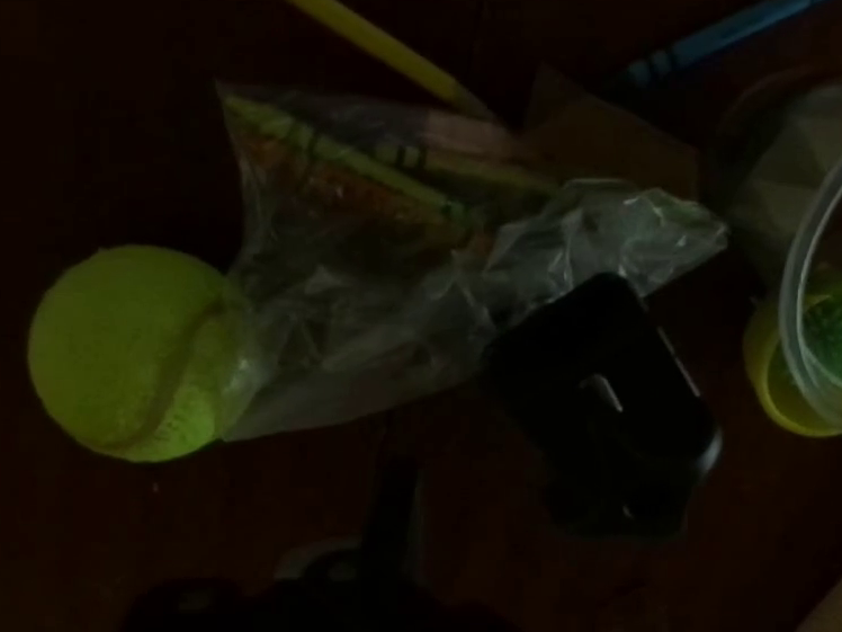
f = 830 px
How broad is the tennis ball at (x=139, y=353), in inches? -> 2.3 in
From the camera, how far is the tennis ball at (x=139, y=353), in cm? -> 22.2 cm
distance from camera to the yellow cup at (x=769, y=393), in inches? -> 11.1 in
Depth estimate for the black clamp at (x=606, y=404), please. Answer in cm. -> 20.4 cm
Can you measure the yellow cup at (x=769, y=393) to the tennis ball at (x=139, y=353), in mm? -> 200 mm
